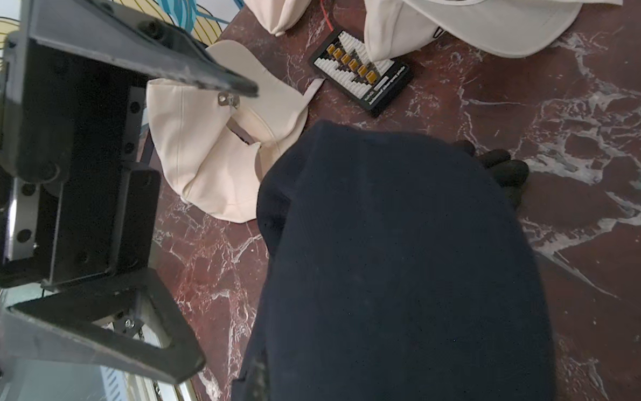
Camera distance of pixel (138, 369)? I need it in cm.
About 12.3 centimetres
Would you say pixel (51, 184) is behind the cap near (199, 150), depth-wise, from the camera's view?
No
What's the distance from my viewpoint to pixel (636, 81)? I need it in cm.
About 34.4 centimetres
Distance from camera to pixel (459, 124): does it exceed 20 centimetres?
Yes
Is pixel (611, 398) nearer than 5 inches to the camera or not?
No
